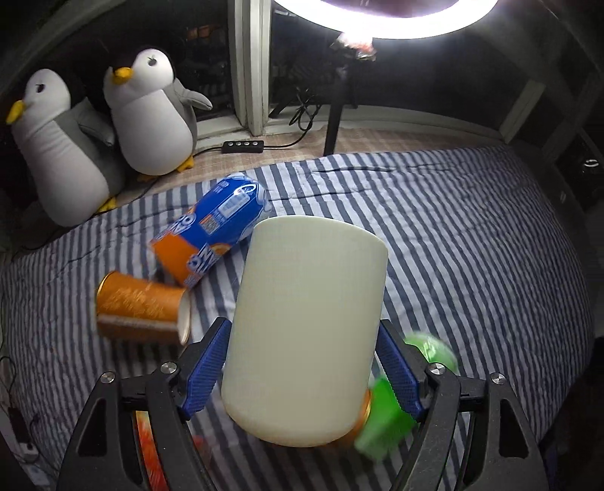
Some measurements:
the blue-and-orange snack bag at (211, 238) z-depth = 211 mm
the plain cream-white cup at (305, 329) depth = 87 mm
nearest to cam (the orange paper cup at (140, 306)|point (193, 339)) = the orange paper cup at (140, 306)
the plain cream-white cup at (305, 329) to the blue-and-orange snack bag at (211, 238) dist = 160 mm
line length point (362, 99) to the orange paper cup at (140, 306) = 564 mm
